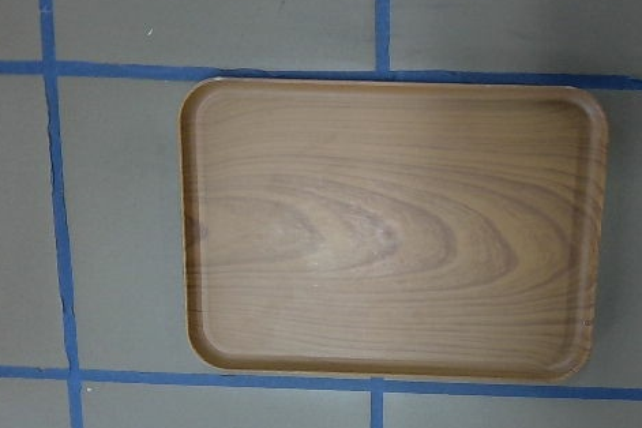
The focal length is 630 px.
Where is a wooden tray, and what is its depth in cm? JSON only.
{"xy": [394, 229], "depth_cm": 47.6}
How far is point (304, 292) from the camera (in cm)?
48.6
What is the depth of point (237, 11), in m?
0.450
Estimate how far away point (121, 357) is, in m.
0.501
